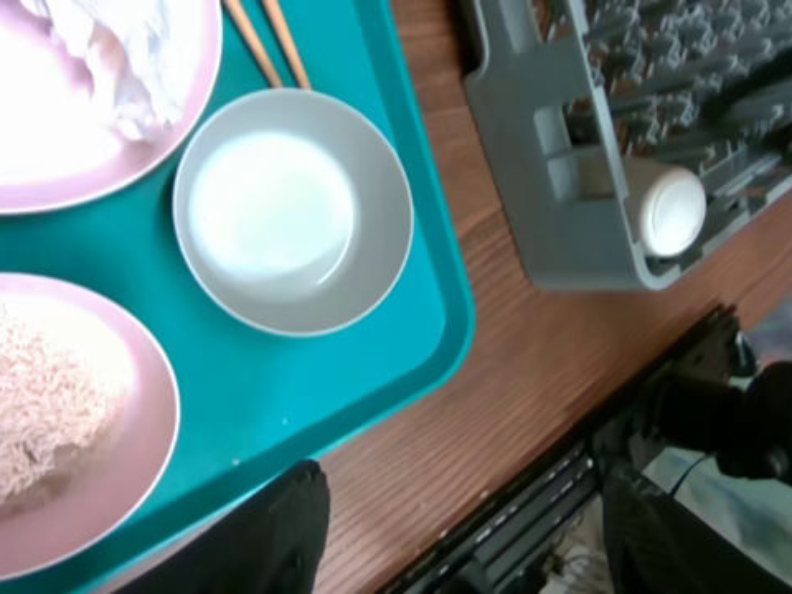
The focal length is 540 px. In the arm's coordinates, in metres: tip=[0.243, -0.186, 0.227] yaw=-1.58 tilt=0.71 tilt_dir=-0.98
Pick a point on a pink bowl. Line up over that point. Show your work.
Pink bowl: at (2, 550)
Going straight down, the gripper lands at: (210, 332)
Offset right in the image ≈ -0.087 m
Offset up in the image ≈ -0.083 m
Image right, in the arm's axes = (cos(yaw), sin(yaw)) = (cos(-1.58), sin(-1.58)) = (-0.009, -1.000)
Image up, in the arm's axes = (-sin(yaw), cos(yaw)) = (1.000, -0.009)
Move = offset right · image right + offset up · image up = -0.087 · (-0.009, -1.000) + (-0.083) · (1.000, -0.009) = (-0.082, 0.088) m
Goal = tip + move = (0.243, -0.186) + (-0.082, 0.088) = (0.161, -0.098) m
Distance to move = √((-0.082)² + 0.088²) = 0.120 m
Lined up before moving (within 0.02 m)? 0.120 ≥ 0.02, so no
